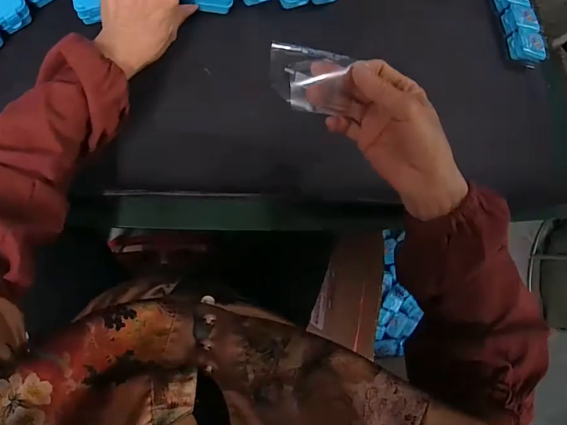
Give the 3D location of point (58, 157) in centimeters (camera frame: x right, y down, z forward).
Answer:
(-16.7, -4.0, 25.9)

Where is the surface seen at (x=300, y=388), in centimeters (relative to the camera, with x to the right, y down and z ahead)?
(1.9, 12.7, 26.7)

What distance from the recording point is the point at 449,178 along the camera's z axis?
0.916 ft

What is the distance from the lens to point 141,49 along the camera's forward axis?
304mm

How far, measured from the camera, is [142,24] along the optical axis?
30.1cm

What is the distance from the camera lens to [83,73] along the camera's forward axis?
0.842ft

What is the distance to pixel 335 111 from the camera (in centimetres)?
32.4

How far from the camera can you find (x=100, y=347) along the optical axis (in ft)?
0.78

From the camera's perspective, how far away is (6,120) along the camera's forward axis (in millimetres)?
235

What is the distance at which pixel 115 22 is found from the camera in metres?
0.30

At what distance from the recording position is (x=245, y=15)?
41.1 cm
